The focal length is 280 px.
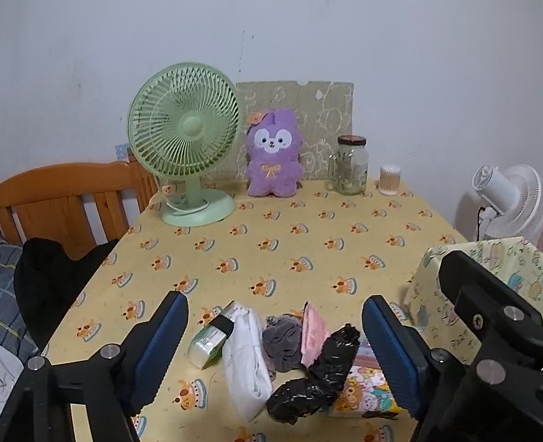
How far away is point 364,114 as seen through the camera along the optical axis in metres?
0.713

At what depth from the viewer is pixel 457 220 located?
872 millimetres

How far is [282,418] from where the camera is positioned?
0.680 feet

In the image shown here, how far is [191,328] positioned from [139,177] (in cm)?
56.4

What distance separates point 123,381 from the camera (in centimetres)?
6.2

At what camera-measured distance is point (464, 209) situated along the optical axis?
851mm

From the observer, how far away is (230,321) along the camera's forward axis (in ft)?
0.901

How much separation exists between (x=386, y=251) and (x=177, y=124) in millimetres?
423

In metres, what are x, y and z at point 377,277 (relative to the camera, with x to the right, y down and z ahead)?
(0.161, 0.086, 0.399)

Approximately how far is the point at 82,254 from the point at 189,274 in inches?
28.06

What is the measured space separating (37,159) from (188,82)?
73.4cm

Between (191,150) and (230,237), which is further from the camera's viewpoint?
(230,237)

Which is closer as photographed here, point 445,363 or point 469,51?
point 445,363

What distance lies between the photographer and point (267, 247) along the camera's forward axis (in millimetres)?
489

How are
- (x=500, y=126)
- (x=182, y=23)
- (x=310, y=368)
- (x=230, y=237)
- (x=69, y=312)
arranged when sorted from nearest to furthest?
1. (x=310, y=368)
2. (x=69, y=312)
3. (x=230, y=237)
4. (x=182, y=23)
5. (x=500, y=126)

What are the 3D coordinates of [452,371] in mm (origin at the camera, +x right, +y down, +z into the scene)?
(54, 45, 61)

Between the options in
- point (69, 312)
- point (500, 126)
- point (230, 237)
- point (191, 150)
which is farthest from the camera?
point (500, 126)

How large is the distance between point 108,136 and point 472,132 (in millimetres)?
1155

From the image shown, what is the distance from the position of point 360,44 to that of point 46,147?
3.386 feet

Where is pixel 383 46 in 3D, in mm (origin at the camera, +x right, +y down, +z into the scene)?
(309, -484, 622)

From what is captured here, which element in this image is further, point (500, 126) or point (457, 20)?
point (500, 126)

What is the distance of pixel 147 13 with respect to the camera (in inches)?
21.85

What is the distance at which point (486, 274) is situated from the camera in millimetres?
74
